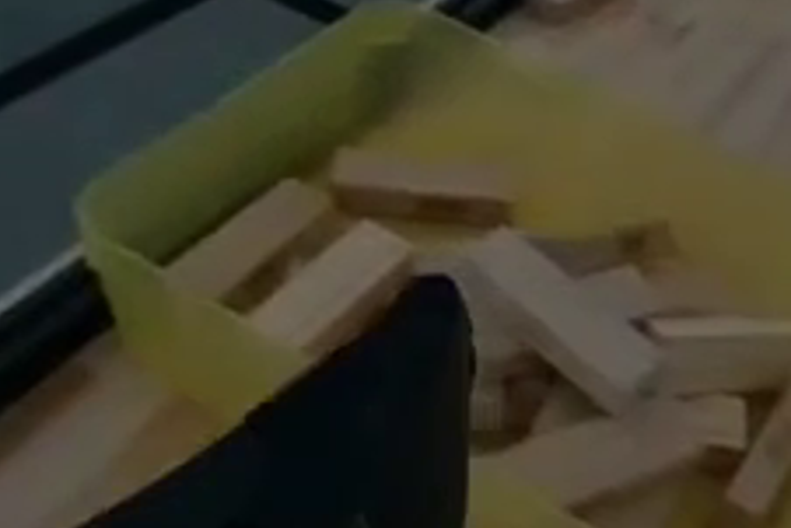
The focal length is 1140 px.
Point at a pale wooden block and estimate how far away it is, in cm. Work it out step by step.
Location: (589, 344)
Opposite edges: (470, 247), (646, 391)
Size in the image = √((646 − 470)² + (391 − 247)²) = 227 px
Actual size ≈ 7.9 cm
Depth = focal length × actual size / size in the image = 1140 × 7.9 / 227 = 39.7 cm
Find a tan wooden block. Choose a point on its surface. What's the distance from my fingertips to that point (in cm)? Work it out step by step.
Where the fingertips would meet: at (665, 344), depth ≈ 11.0 cm
Tan wooden block: at (386, 187), depth ≈ 47.8 cm
Forward = object depth − fingertip depth = 47.8 − 11.0 = 36.8 cm
Right of the fingertips ≈ -8.3 cm
Down from the fingertips ≈ -0.2 cm
Total distance = √(forward² + right² + down²) = √(36.8² + (-8.3)² + (-0.2)²) = 37.7 cm
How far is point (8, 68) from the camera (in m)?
1.829
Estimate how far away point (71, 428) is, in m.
0.384
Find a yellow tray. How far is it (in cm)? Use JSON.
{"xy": [400, 85], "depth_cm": 51.2}
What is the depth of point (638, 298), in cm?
41.7
